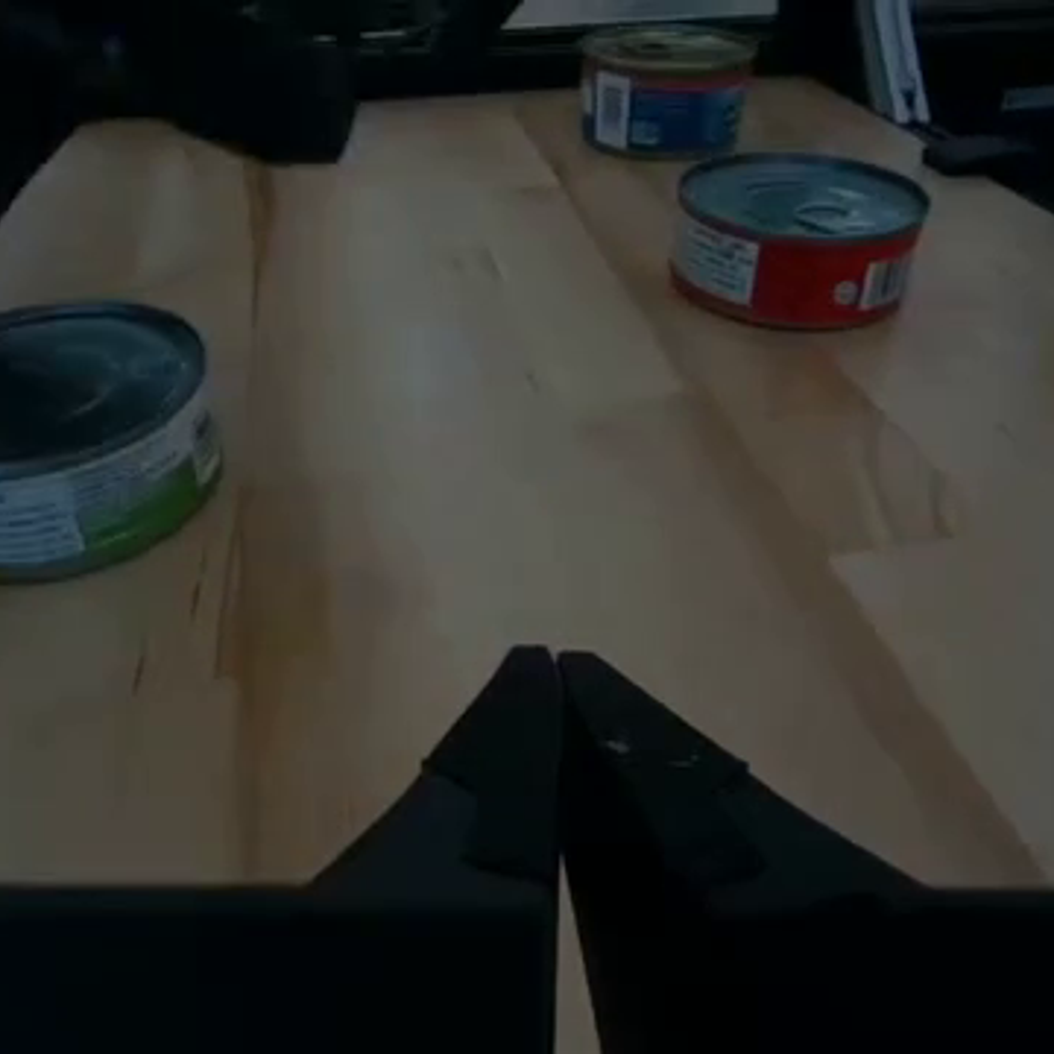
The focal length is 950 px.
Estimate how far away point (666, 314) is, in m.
0.32
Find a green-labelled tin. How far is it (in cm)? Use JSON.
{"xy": [30, 428], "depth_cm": 21.8}
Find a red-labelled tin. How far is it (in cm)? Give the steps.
Pixel: (800, 221)
Endpoints: (681, 228), (911, 254)
Span in pixels = √((911 - 681)² + (254 - 228)²) = 231 px
Real span ≈ 7.4 cm
Distance = focal length · real span / span in pixels = 950 · 7.4 / 231 = 30.4 cm
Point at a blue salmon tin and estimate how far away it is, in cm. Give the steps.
Pixel: (663, 71)
Endpoints: (584, 90), (745, 90)
Span in pixels = 745 - 584 = 161 px
Real span ≈ 7.5 cm
Distance = focal length · real span / span in pixels = 950 · 7.5 / 161 = 44.3 cm
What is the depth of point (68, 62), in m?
0.22
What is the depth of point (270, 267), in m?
0.36
